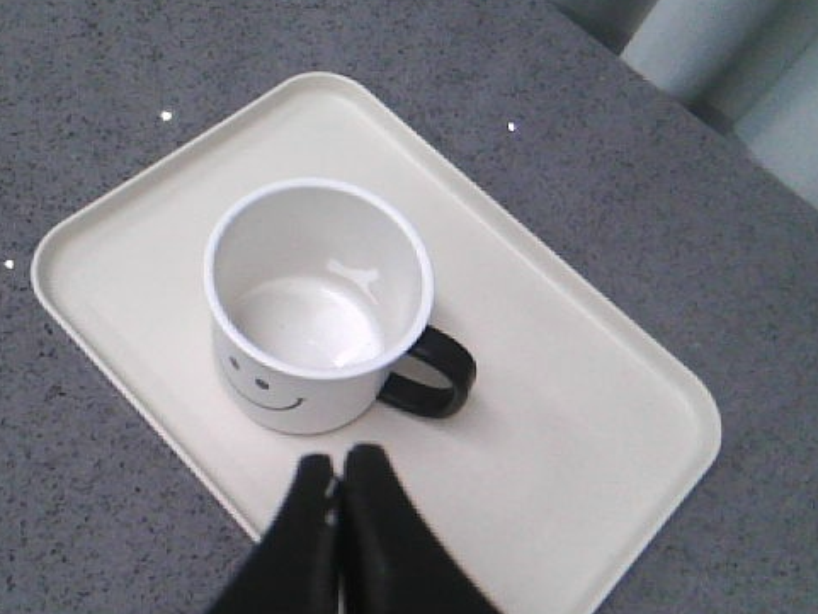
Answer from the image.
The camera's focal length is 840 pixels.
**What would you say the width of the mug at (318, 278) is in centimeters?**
approx. 8.9 centimeters

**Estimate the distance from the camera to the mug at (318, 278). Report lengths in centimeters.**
approx. 43.0 centimeters

